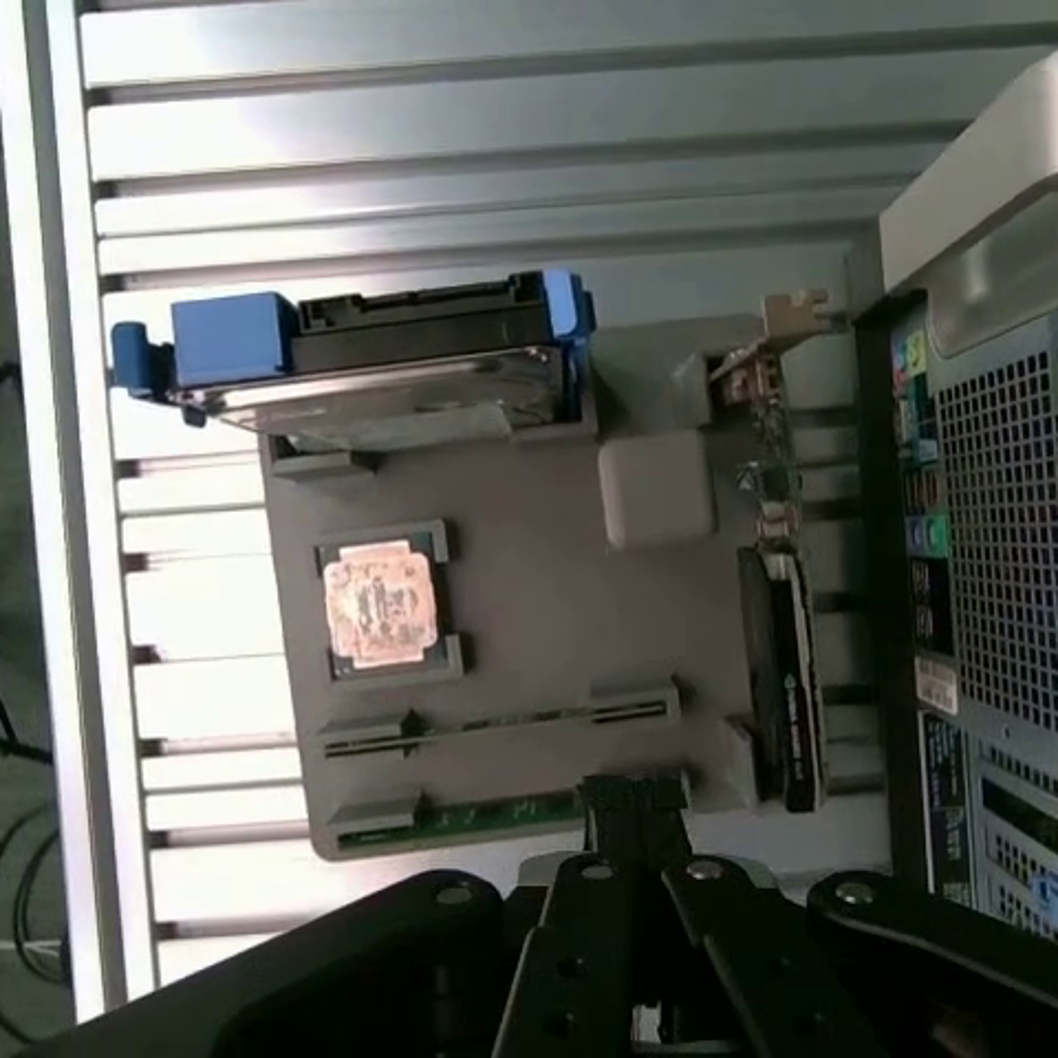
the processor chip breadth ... 4.4 cm
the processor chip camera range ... 34.8 cm
